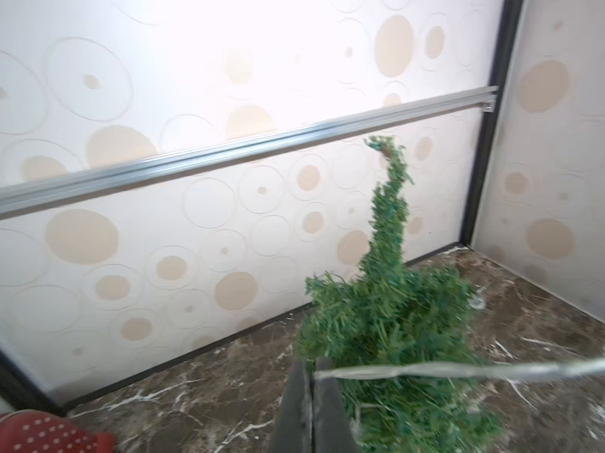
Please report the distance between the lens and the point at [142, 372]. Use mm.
615 millimeters.
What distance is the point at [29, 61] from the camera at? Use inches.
That's 14.2 inches.
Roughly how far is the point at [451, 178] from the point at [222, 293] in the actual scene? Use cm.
About 72.2 centimeters, straight-line.
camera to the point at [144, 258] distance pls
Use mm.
Its depth is about 527 millimeters.
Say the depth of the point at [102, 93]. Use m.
Close to 0.401 meters.
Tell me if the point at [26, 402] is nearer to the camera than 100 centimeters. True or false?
true
